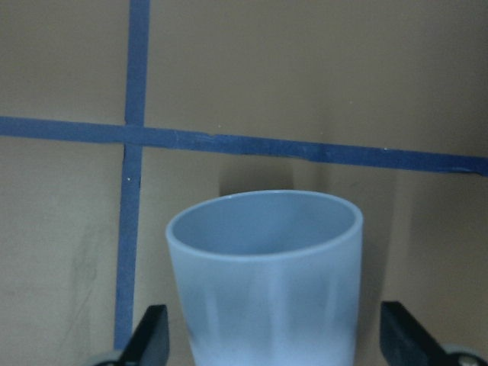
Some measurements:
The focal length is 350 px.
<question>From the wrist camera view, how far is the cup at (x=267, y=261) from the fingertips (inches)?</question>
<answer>Approx. 1.6 inches.</answer>
